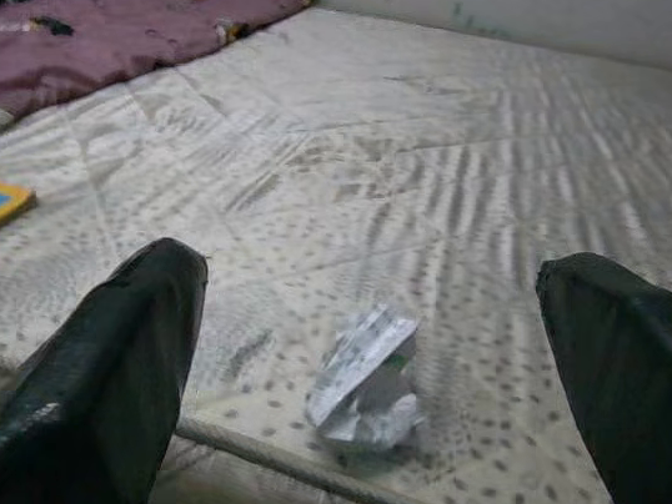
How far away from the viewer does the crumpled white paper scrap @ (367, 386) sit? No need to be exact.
285 millimetres
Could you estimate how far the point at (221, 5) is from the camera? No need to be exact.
1177 millimetres
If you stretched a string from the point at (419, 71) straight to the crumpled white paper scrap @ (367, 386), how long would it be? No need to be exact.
841 millimetres
